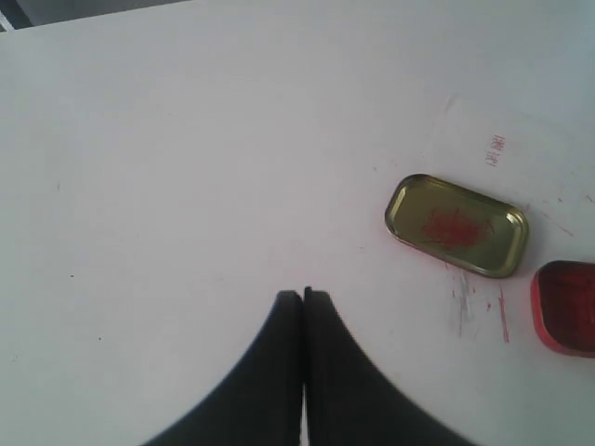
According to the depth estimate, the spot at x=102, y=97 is 60.7 cm from the camera.
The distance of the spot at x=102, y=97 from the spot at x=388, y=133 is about 37.4 cm.
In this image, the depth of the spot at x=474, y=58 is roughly 58.6 cm.
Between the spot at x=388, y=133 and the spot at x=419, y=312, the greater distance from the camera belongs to the spot at x=388, y=133.
